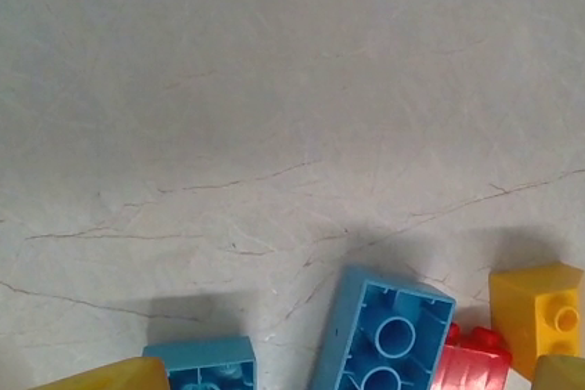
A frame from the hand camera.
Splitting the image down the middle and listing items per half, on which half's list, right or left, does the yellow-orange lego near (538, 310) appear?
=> right
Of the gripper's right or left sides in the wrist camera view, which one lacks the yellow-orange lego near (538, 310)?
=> left
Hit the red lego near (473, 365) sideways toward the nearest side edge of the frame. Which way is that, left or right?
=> right
